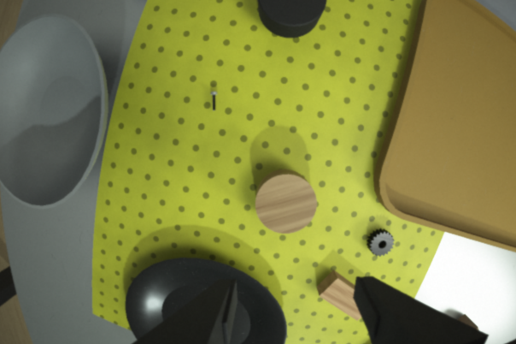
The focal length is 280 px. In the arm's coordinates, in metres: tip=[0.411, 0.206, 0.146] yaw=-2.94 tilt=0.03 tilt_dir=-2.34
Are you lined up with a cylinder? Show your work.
Cylinder: pixel (285, 201)
Where the gripper would land: (281, 208)
Gap right in the image ~ 0.004 m
Gap up in the image ~ 0.005 m
Image right, in the arm's axes = (cos(yaw), sin(yaw)) = (cos(-2.94), sin(-2.94)) = (-0.980, -0.200)
Image up, in the arm's axes = (-sin(yaw), cos(yaw)) = (0.200, -0.980)
Move = gap right * image right + gap up * image up = 0.004 * (-0.980, -0.200) + 0.005 * (0.200, -0.980) = (-0.003, -0.006) m
New position = tip + move = (0.411, 0.206) + (-0.003, -0.006) = (0.408, 0.200) m
Length of the move = sqrt((-0.003)**2 + (-0.006)**2) = 0.007 m
Lined up (within 0.02 m)? 0.007 < 0.02, so yes
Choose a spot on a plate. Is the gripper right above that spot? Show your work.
Plate: pixel (190, 279)
Where the gripper would land: (281, 208)
Gap right in the image ~ -0.083 m
Gap up in the image ~ -0.078 m
Image right, in the arm's axes = (cos(yaw), sin(yaw)) = (cos(-2.94), sin(-2.94)) = (-0.980, -0.200)
Image up, in the arm's axes = (-sin(yaw), cos(yaw)) = (0.200, -0.980)
Move = gap right * image right + gap up * image up = -0.083 * (-0.980, -0.200) + (-0.078) * (0.200, -0.980) = (0.066, 0.093) m
New position = tip + move = (0.411, 0.206) + (0.066, 0.093) = (0.477, 0.299) m
Length of the move = sqrt(0.066**2 + 0.093**2) = 0.114 m
Lined up (within 0.02 m)? 0.114 >= 0.02, so no
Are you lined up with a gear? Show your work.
Gear: pixel (383, 245)
Where the gripper would land: (281, 208)
Gap right in the image ~ 0.100 m
Gap up in the image ~ -0.046 m
Image right, in the arm's axes = (cos(yaw), sin(yaw)) = (cos(-2.94), sin(-2.94)) = (-0.980, -0.200)
Image up, in the arm's axes = (-sin(yaw), cos(yaw)) = (0.200, -0.980)
Move = gap right * image right + gap up * image up = 0.100 * (-0.980, -0.200) + (-0.046) * (0.200, -0.980) = (-0.107, 0.025) m
New position = tip + move = (0.411, 0.206) + (-0.107, 0.025) = (0.304, 0.231) m
Length of the move = sqrt((-0.107)**2 + 0.025**2) = 0.110 m
Lined up (within 0.02 m)? 0.110 >= 0.02, so no
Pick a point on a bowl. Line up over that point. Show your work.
Bowl: pixel (44, 110)
Where the gripper would land: (281, 208)
Gap right in the image ~ -0.242 m
Gap up in the image ~ 0.087 m
Image right, in the arm's axes = (cos(yaw), sin(yaw)) = (cos(-2.94), sin(-2.94)) = (-0.980, -0.200)
Image up, in the arm's axes = (-sin(yaw), cos(yaw)) = (0.200, -0.980)
Move = gap right * image right + gap up * image up = -0.242 * (-0.980, -0.200) + 0.087 * (0.200, -0.980) = (0.255, -0.037) m
New position = tip + move = (0.411, 0.206) + (0.255, -0.037) = (0.666, 0.169) m
Length of the move = sqrt(0.255**2 + (-0.037)**2) = 0.258 m
Lined up before the move (within 0.02 m)? 0.258 >= 0.02, so no
